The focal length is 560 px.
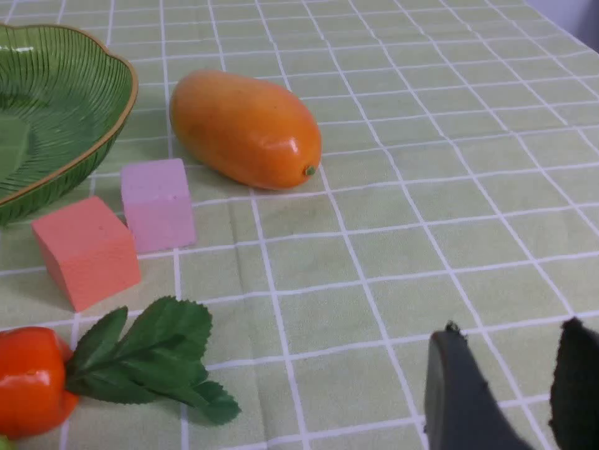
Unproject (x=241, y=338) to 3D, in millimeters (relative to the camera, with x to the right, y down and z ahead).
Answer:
(-27, 54, 268)

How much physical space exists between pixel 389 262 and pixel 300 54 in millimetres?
271

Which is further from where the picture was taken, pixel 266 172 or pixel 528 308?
pixel 266 172

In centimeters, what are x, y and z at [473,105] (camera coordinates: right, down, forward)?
(13.4, -9.2, 44.3)

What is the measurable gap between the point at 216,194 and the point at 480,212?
16.1 cm

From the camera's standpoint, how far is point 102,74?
40.8 centimetres

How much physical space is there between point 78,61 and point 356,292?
0.281 m

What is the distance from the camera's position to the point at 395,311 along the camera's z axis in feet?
0.931

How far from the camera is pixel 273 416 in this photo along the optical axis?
0.237 meters

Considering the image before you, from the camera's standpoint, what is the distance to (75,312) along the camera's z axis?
277 millimetres

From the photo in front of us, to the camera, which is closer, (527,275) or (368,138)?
(527,275)

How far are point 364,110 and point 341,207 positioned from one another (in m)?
0.121

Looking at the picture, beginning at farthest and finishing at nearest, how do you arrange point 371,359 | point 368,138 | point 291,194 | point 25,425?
point 368,138 → point 291,194 → point 371,359 → point 25,425

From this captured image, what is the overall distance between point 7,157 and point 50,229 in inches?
5.39

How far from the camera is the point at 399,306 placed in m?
0.286

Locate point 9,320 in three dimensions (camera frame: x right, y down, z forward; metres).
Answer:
(-0.140, 0.046, 0.272)

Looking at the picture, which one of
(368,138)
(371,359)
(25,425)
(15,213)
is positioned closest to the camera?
(25,425)

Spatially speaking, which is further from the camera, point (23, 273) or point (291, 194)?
point (291, 194)

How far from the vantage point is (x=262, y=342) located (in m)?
0.267

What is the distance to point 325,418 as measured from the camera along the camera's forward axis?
0.238m

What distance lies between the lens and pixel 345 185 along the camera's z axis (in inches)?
14.27

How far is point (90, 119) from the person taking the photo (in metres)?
0.399

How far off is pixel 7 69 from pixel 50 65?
0.034 metres
